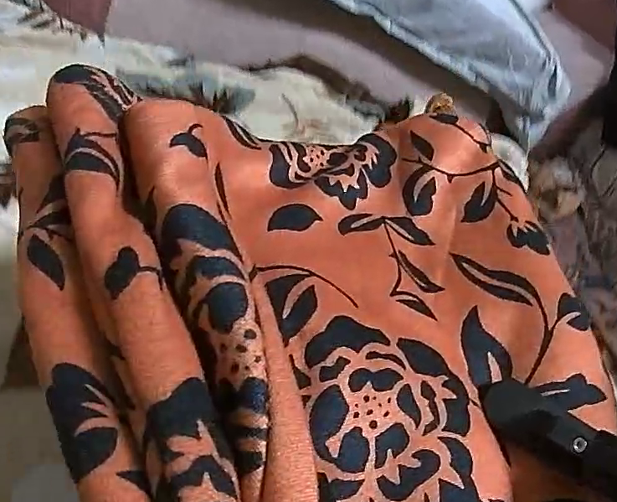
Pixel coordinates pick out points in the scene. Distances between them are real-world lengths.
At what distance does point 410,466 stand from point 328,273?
0.226 feet

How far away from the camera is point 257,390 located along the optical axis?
0.317 ft

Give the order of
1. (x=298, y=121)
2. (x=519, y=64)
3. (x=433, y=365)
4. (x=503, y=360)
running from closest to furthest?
(x=433, y=365) < (x=503, y=360) < (x=298, y=121) < (x=519, y=64)

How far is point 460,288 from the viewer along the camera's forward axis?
0.674 feet

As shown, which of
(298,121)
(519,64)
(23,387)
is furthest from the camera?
(519,64)

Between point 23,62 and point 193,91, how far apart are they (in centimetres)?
18.4

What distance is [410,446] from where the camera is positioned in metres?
0.14

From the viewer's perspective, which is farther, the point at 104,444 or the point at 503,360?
the point at 503,360

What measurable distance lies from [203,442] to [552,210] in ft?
2.75

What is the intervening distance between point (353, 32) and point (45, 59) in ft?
1.32

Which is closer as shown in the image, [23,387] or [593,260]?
[23,387]

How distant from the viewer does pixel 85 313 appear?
10.5 centimetres

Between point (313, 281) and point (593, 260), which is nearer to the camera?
point (313, 281)

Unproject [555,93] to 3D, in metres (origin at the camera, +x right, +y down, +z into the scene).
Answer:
(0.421, -0.281, 0.775)

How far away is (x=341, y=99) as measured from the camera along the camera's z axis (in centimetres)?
69.5

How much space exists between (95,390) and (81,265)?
0.03 m

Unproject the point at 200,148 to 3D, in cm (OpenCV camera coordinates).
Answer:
(-3.2, -3.2, 15.3)

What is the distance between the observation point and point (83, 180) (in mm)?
123

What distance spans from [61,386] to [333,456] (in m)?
0.07

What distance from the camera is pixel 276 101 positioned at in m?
0.61

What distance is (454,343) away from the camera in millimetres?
182

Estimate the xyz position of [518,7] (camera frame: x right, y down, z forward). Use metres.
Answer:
(0.378, -0.441, 0.783)

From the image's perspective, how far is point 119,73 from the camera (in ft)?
1.64
